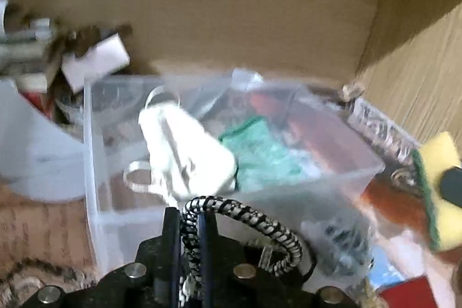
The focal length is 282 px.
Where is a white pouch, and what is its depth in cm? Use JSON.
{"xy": [182, 152], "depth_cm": 25.0}
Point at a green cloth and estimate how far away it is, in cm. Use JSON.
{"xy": [260, 156], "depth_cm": 27.2}
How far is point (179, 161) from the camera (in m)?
0.241
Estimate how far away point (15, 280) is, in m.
0.163
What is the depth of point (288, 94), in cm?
33.9
